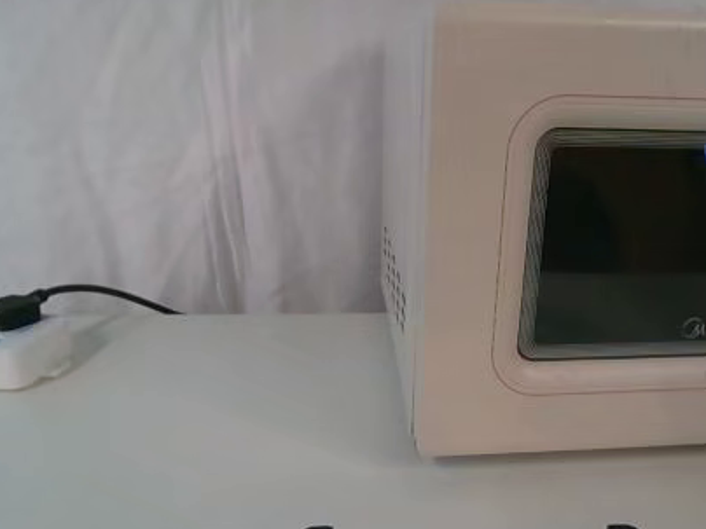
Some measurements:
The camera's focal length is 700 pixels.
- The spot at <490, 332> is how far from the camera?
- 0.358 metres.
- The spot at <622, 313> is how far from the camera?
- 0.365 metres.
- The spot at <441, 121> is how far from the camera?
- 0.321 metres.
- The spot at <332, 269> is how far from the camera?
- 0.697 metres.
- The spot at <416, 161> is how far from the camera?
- 0.347 metres.
